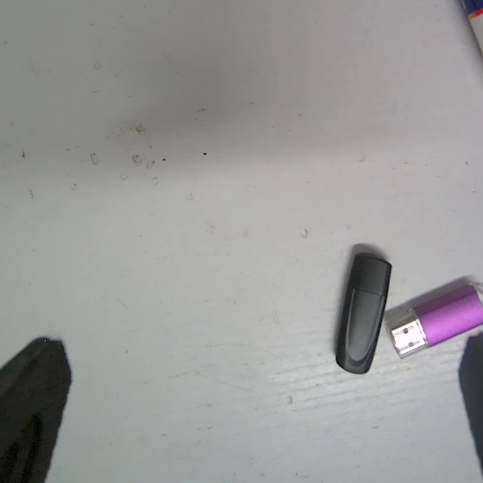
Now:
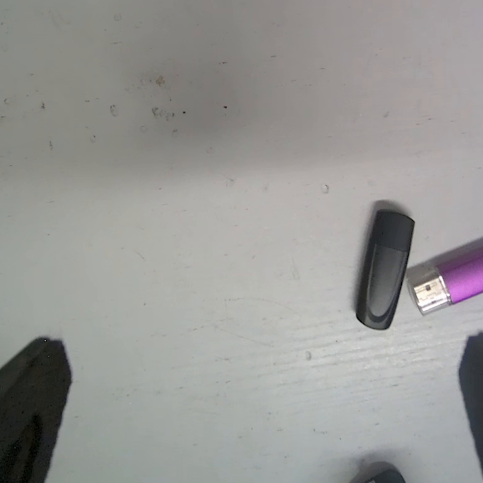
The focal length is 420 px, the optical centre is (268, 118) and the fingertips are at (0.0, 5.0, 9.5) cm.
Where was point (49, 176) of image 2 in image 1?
[30, 223]
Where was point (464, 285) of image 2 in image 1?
[441, 326]
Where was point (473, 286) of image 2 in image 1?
[449, 328]
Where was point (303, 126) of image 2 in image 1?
[282, 170]
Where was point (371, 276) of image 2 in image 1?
[350, 320]
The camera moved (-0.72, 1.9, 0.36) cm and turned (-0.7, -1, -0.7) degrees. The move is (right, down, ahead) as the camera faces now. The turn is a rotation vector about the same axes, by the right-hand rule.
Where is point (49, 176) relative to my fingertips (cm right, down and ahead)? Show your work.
In image 1: (30, 223)
Lens distortion: small, but non-square pixels can throw off triangulation
Depth by eye ≈ 21.3 cm
Right of the camera ≈ -11.1 cm
Down from the camera ≈ 2.7 cm
From the fingertips = (right, down, depth) − fingertips = (-11.1, 2.7, 21.3) − (0.0, 5.0, 9.5) = (-11.1, -2.3, 11.8) cm
Is that point where the fingertips would close? no
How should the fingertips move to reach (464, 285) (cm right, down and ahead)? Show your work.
In image 1: (441, 326)
Lens distortion: small
Without the rotation = (441, 326) rotated by (0.7, 1, 0.7) degrees = (446, 323)
Shift in y = 323 − 285 = 38 px
Pixels from centre = 323 − 118 = 205 px
Depth = (focal length × move down − pixels from centre × move ahead) / shift = (420 × 1.9 − 205 × 0.36) / 38 = (798 − 73.8) / 38 = 724.2 / 38 = 19.1 cm
Right of the camera ≈ 8.9 cm
Down from the camera ≈ 7.1 cm
From the fingertips = (right, down, depth) − fingertips = (8.9, 7.1, 19.1) − (0.0, 5.0, 9.5) = (8.9, 2.1, 9.6) cm
Is that point where the fingertips would close? no
